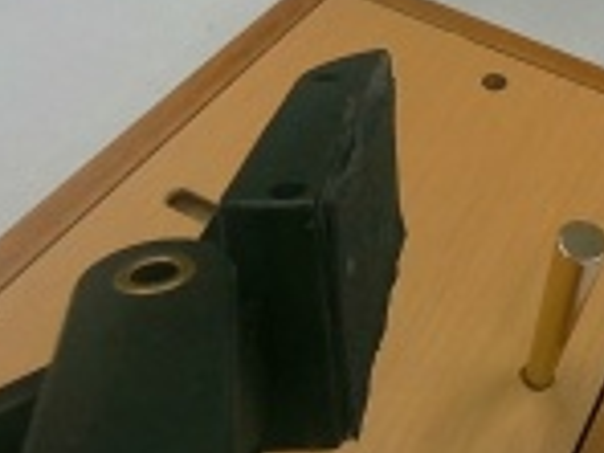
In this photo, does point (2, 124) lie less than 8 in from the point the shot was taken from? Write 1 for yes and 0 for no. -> 0
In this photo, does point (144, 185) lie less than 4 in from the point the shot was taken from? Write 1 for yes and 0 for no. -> 0
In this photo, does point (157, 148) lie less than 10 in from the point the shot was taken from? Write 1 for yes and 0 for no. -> 1
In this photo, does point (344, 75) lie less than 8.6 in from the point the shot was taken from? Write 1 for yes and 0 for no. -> 1
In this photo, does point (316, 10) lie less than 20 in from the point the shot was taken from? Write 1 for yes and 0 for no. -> 1
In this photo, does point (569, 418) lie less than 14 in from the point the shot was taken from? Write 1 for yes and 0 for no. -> 1
